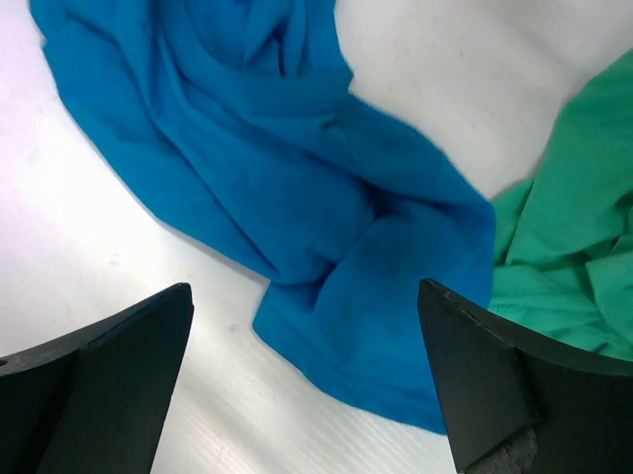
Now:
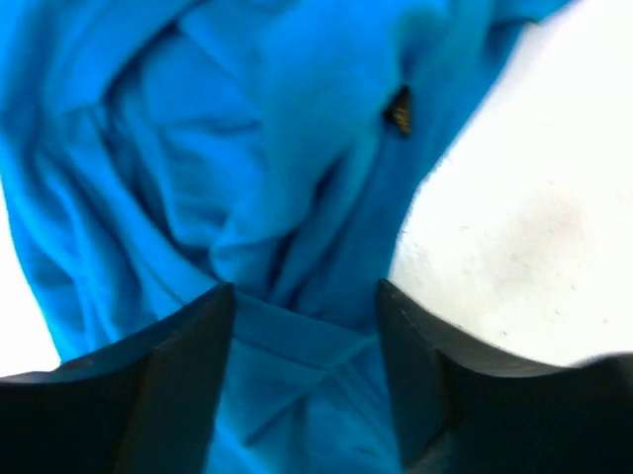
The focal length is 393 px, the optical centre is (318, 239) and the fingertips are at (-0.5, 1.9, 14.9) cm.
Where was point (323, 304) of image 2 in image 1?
[316, 68]
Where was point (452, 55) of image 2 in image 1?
out of view
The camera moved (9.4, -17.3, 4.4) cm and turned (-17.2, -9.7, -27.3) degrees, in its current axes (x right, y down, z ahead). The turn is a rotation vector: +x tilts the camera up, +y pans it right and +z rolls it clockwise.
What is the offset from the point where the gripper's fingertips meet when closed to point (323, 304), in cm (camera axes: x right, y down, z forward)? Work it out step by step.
Match in image 1: (316, 68)
Lens distortion: small
With the camera's turn undone = (316, 68) rotated by (17.2, 9.7, 27.3) degrees = (519, -62)
Parallax in y = -62 − 304 = -366 px
Pixels from centre = -62 − 239 = -301 px
Depth = (focal length × move down − pixels from centre × move ahead) ÷ parallax = (393 × (-17.3) − (-301) × 4.4) ÷ (-366) = (-6798.9 − (-1324.4)) ÷ (-366) = -5474.5 ÷ (-366) = 15.0 cm
Right of the camera = (x − centre x) × depth ÷ focal length = (323 − 318) × 15.0 ÷ 393 = 0.2 cm
Down from the camera = (y − centre y) × depth ÷ focal length = (304 − 239) × 15.0 ÷ 393 = 2.5 cm
From the fingertips = (right, down, depth) − fingertips = (0.2, 2.5, 15.0) − (-0.5, 1.9, 14.9) = (0.7, 0.6, 0.1) cm
If I closed now, would that point be between the fingertips? yes
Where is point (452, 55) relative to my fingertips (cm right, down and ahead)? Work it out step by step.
Match in image 1: out of view, so can't triangulate
Depth by eye ≈ 13.3 cm
Right of the camera = (x − centre x) × depth ÷ focal length = (452 − 318) × 13.3 ÷ 393 = 4.5 cm
Down from the camera = (y − centre y) × depth ÷ focal length = (55 − 239) × 13.3 ÷ 393 = -6.2 cm
From the fingertips = (right, down, depth) − fingertips = (4.5, -6.2, 13.3) − (-0.5, 1.9, 14.9) = (5.0, -8.1, -1.6) cm
If I closed now, would that point be between the fingertips? no
